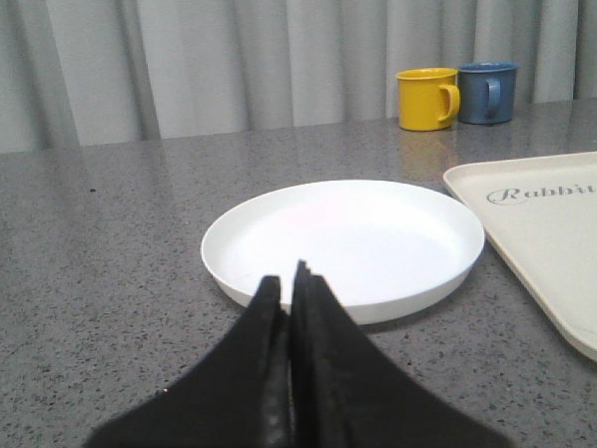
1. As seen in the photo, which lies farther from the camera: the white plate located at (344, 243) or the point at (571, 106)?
point at (571, 106)
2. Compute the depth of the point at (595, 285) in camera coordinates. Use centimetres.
27.2
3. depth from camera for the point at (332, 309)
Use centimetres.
9.9
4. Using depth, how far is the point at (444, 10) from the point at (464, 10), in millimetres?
27
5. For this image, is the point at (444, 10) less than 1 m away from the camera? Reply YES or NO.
YES.
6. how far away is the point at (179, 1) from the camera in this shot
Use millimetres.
638
